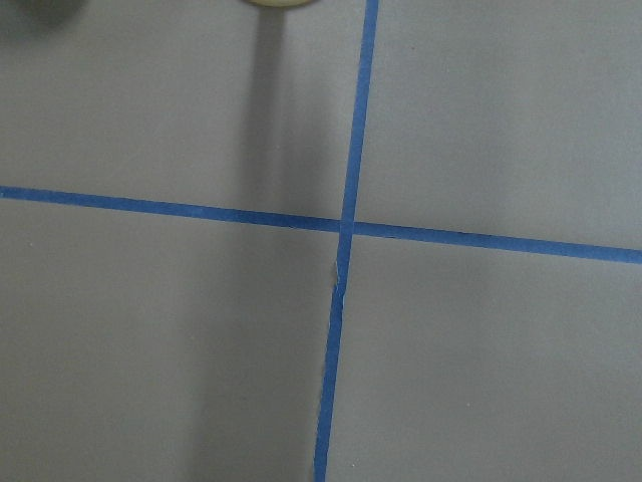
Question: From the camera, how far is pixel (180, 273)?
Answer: 36.6 centimetres

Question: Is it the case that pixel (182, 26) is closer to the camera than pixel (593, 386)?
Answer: no

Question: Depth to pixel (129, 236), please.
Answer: 37.2 centimetres

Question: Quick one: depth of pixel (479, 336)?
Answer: 34.4 centimetres

